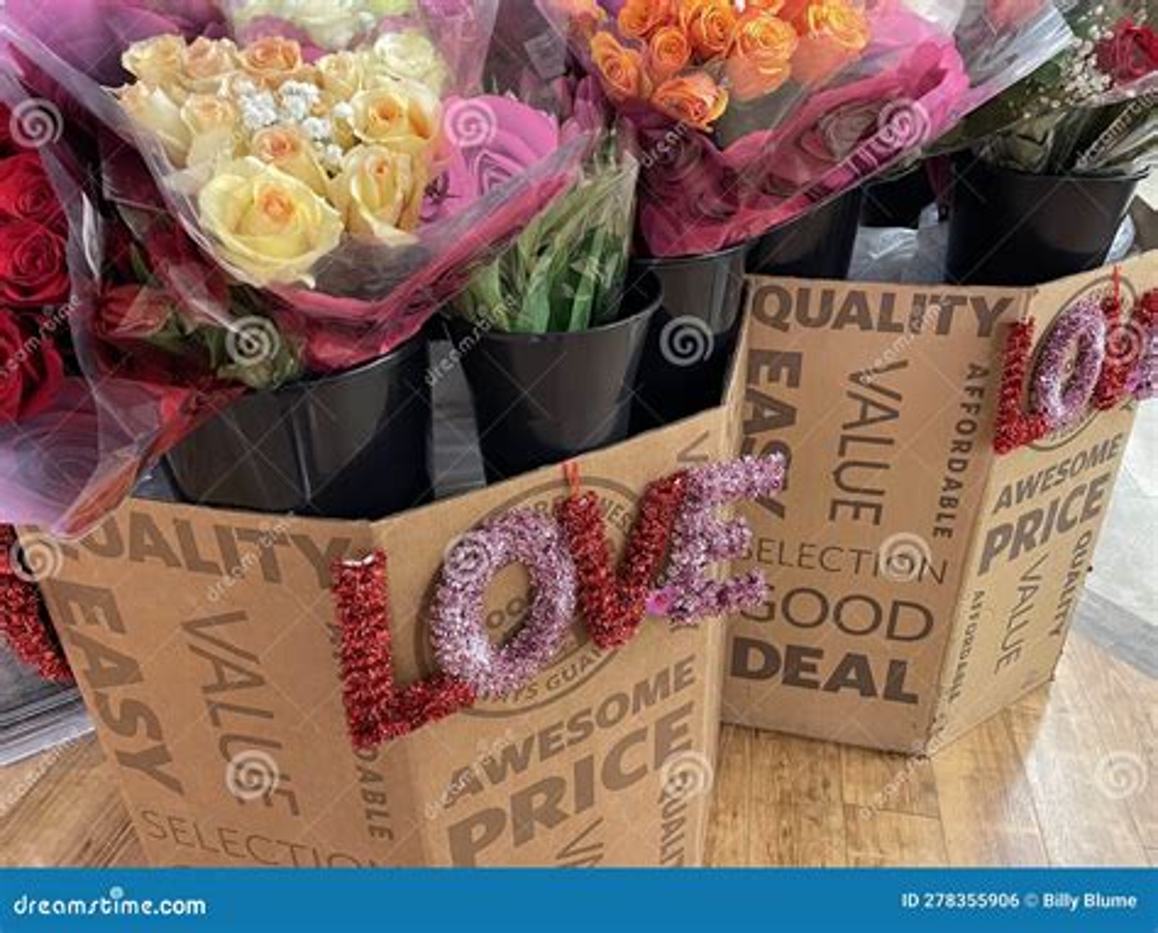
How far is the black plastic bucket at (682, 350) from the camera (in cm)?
92.7
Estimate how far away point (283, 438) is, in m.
0.75
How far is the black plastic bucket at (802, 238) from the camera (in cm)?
104.3
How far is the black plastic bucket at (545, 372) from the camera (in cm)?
79.3
